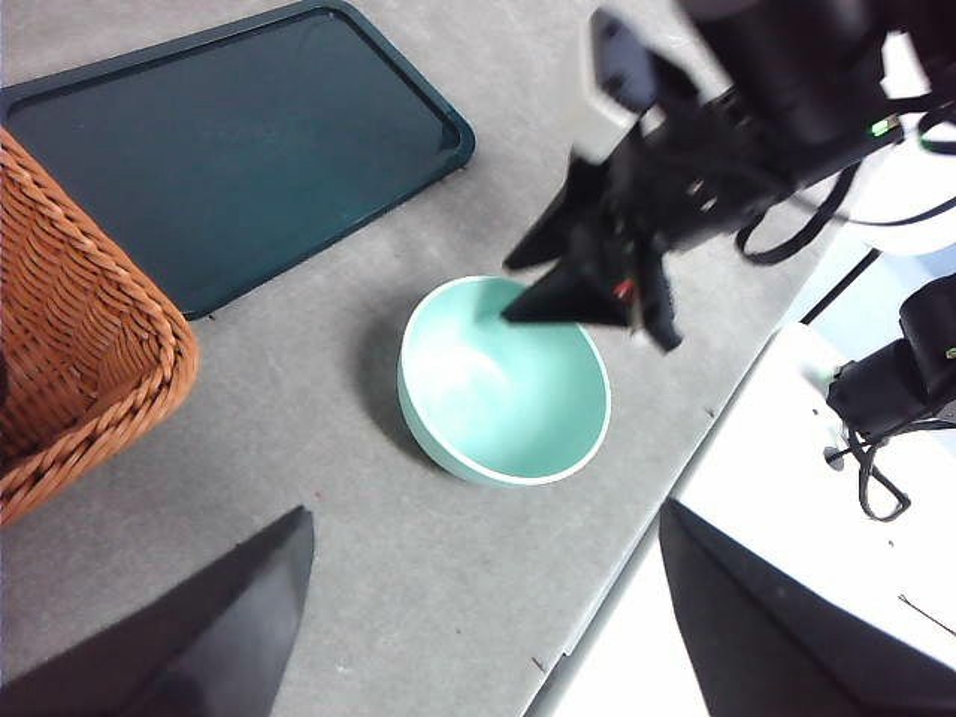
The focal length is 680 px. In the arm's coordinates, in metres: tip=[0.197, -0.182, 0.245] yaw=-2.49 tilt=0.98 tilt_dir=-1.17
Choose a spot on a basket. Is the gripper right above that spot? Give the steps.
Basket: pixel (75, 344)
Where the gripper would land: (317, 691)
Offset right in the image ≈ -0.129 m
Offset up in the image ≈ 0.132 m
Image right, in the arm's axes = (cos(yaw), sin(yaw)) = (cos(-2.49), sin(-2.49)) = (-0.795, -0.606)
Image up, in the arm's axes = (-sin(yaw), cos(yaw)) = (0.606, -0.795)
Move = offset right * image right + offset up * image up = -0.129 * (-0.795, -0.606) + 0.132 * (0.606, -0.795) = (0.183, -0.027) m
Goal = tip + move = (0.197, -0.182) + (0.183, -0.027) = (0.380, -0.209) m
Length of the move = sqrt(0.183^2 + (-0.027)^2) = 0.185 m
Lined up (within 0.02 m)? 0.185 >= 0.02, so no
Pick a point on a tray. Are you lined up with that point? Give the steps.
Tray: pixel (226, 142)
Where the gripper would land: (317, 691)
Offset right in the image ≈ -0.095 m
Offset up in the image ≈ 0.293 m
Image right, in the arm's axes = (cos(yaw), sin(yaw)) = (cos(-2.49), sin(-2.49)) = (-0.795, -0.606)
Image up, in the arm's axes = (-sin(yaw), cos(yaw)) = (0.606, -0.795)
Move = offset right * image right + offset up * image up = -0.095 * (-0.795, -0.606) + 0.293 * (0.606, -0.795) = (0.253, -0.175) m
Goal = tip + move = (0.197, -0.182) + (0.253, -0.175) = (0.450, -0.357) m
Length of the move = sqrt(0.253^2 + (-0.175)^2) = 0.308 m
Lined up (within 0.02 m)? 0.308 >= 0.02, so no
